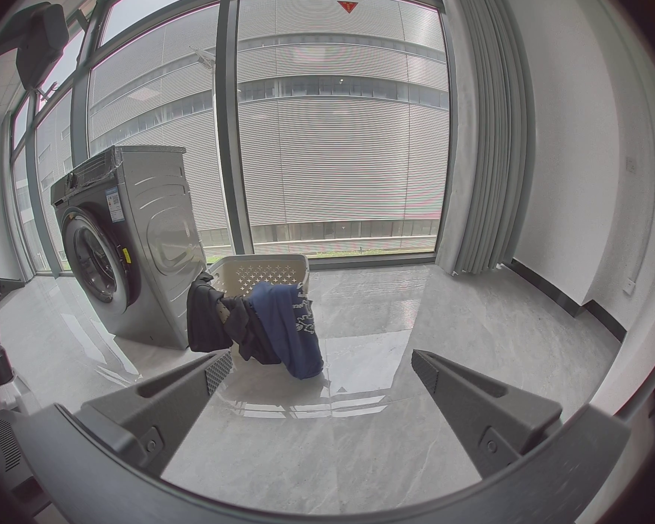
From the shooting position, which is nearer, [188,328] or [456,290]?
[188,328]

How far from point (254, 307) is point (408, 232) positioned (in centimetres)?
126.6

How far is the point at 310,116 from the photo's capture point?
990 mm

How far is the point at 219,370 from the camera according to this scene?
0.090 metres

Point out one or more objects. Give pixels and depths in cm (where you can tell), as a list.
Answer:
- machine [127,230]
- basket [260,273]: 79.1 cm

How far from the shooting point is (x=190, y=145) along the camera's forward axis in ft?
3.105

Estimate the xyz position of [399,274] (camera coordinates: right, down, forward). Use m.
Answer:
(0.494, 0.086, 1.300)

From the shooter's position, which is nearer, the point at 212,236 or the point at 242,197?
the point at 242,197

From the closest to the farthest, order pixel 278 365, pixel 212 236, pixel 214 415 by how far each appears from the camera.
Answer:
pixel 214 415
pixel 278 365
pixel 212 236

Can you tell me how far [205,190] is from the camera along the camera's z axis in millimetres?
1098

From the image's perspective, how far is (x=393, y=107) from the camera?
3.269 ft

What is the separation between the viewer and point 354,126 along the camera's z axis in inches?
41.01

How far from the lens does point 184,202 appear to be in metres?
0.717

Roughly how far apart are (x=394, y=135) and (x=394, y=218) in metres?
0.570

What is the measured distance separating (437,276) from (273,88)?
63.64 inches

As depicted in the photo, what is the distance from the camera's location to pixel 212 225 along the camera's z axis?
1217mm

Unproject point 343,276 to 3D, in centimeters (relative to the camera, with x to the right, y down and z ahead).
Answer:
(10.6, 9.4, 128.8)

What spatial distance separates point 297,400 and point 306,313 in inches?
12.47
